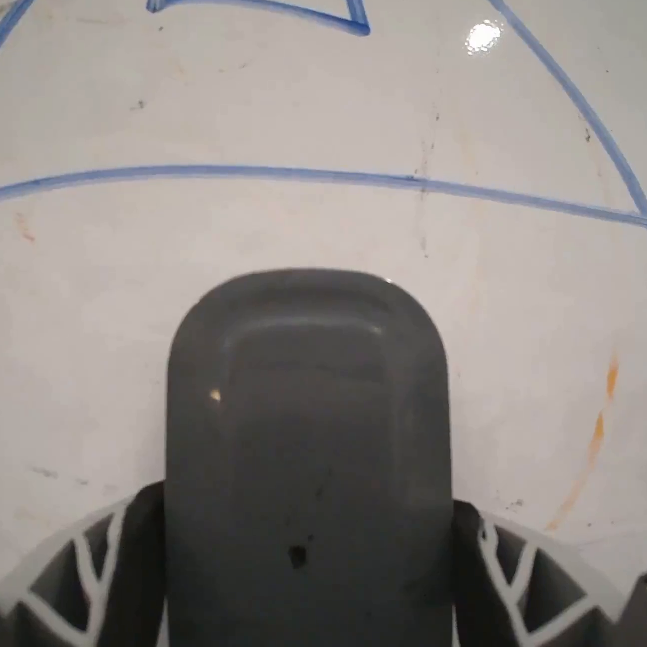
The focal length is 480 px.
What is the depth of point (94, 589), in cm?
7.4
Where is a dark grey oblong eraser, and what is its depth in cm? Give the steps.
Pixel: (309, 485)
Endpoints: (166, 556), (448, 549)
Apparent size = √((448 − 166)² + (556 − 549)²) = 282 px
True size ≈ 5.7 cm
Depth = focal length × true size / apparent size = 480 × 5.7 / 282 = 9.7 cm
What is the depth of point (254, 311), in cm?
9.8
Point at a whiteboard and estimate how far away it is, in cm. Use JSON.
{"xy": [637, 130], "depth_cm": 13.6}
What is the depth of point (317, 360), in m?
0.097
